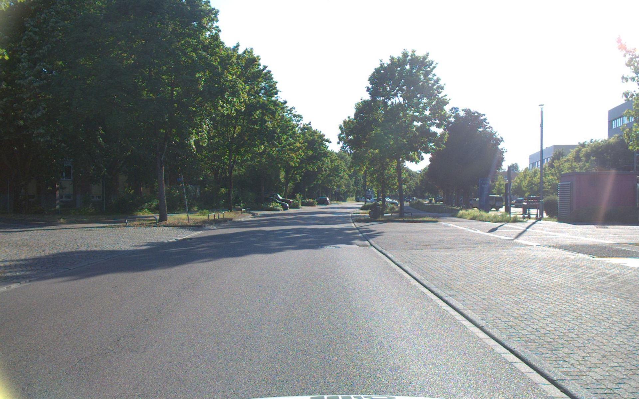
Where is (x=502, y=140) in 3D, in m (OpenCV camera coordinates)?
(21.20, -6.39, 64.03)

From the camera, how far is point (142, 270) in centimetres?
1144

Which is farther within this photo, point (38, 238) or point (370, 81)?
point (370, 81)

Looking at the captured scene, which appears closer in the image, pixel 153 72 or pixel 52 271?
pixel 52 271

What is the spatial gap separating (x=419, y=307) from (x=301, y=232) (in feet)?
56.6

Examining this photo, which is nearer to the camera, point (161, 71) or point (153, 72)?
point (161, 71)

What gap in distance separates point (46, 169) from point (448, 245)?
80.8ft

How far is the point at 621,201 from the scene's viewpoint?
3286 cm

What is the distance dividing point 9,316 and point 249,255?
7349 millimetres

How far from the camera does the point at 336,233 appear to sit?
24544 millimetres

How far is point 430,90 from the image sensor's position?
114 feet

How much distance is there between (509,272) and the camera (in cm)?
1099

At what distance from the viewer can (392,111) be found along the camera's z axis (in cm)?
3312

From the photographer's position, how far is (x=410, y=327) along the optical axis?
6.48 meters

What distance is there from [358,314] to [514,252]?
29.4 feet

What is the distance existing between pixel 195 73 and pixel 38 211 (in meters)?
13.9

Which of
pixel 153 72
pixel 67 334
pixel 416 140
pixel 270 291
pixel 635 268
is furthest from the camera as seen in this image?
pixel 416 140

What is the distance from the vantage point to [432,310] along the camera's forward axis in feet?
24.8

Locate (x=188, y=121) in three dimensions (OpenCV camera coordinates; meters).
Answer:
(-6.86, -3.58, 26.99)

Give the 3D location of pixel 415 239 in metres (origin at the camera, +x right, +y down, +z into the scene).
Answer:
(3.37, 1.51, 19.93)

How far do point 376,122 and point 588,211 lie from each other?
1334 centimetres

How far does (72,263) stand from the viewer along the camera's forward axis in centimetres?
1275

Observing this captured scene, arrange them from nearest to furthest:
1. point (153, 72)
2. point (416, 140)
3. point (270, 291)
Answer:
point (270, 291) < point (153, 72) < point (416, 140)
